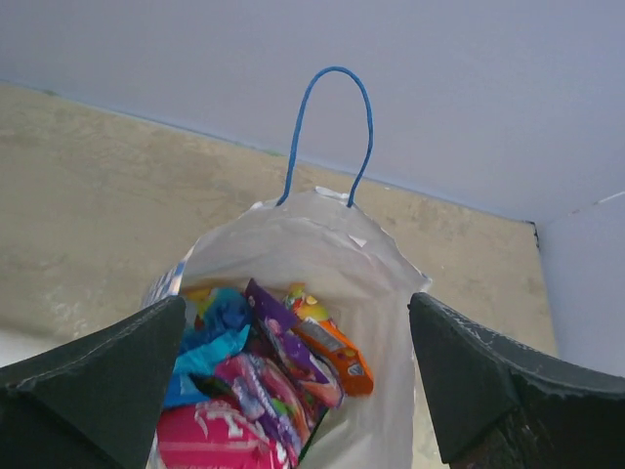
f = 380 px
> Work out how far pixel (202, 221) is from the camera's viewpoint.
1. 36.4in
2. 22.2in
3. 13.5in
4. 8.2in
2
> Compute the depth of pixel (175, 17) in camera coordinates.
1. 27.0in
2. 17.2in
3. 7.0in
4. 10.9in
2
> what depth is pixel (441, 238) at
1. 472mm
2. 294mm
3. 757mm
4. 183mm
3
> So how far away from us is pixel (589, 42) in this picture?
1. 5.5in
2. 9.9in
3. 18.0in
3
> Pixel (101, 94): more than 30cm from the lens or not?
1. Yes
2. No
1
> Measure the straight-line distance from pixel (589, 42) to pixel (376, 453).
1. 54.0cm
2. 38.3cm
1
